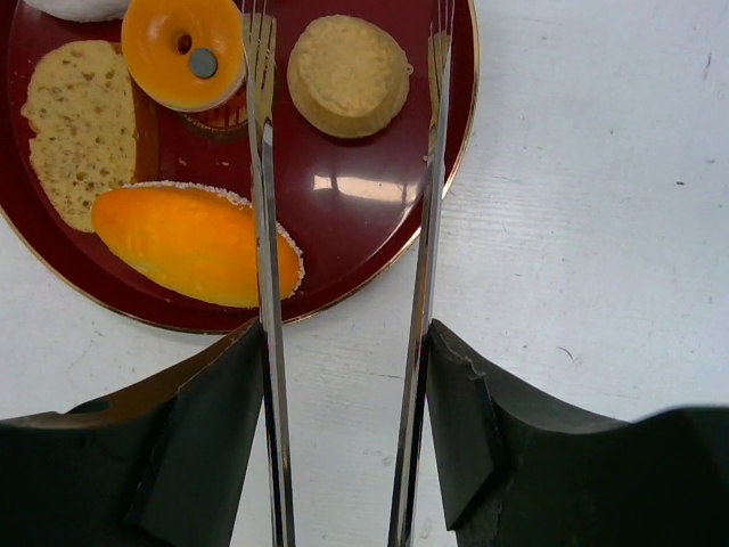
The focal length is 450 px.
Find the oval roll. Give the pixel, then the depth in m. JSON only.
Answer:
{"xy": [188, 243], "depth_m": 0.227}

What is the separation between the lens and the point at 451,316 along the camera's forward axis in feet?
0.92

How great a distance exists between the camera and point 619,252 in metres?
0.27

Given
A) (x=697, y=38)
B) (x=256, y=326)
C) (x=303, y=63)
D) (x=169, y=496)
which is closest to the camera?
(x=169, y=496)

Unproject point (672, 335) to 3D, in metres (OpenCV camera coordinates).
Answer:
(0.191, 0.034, 0.274)

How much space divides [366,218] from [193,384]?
0.648 feet

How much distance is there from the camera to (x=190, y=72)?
0.24m

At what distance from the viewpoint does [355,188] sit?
274 mm

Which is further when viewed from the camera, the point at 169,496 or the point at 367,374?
the point at 367,374

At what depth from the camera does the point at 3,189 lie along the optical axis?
0.870 feet

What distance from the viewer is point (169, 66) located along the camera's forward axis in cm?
24.1

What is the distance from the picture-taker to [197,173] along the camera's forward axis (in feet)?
0.91

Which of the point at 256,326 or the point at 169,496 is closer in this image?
the point at 169,496

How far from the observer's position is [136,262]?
0.24 metres

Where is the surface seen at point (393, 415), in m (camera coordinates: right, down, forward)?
(0.018, 0.087, 0.288)

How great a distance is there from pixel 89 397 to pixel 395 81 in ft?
0.92

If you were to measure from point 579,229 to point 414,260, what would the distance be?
10.3cm

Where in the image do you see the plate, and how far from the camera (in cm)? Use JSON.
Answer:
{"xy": [353, 217], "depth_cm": 27.5}

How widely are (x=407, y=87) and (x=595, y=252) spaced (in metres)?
0.15
